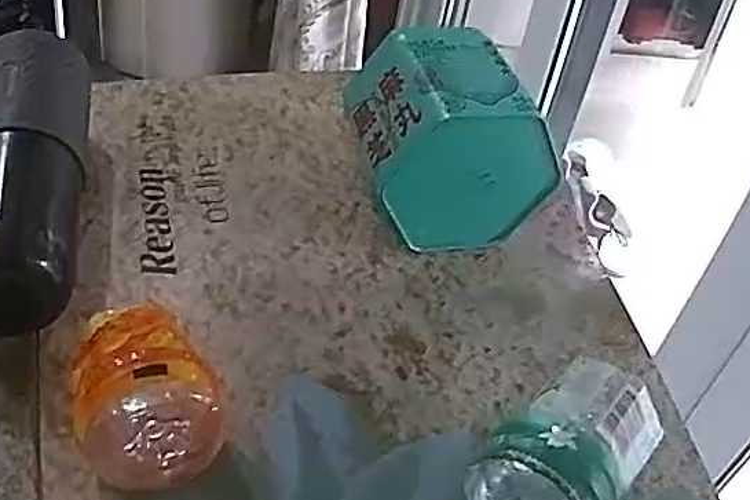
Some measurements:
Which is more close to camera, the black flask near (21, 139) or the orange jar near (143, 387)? The orange jar
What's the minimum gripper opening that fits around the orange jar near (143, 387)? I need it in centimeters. 6.3 centimeters
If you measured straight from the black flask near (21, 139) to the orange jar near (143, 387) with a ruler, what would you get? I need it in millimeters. 167 millimeters
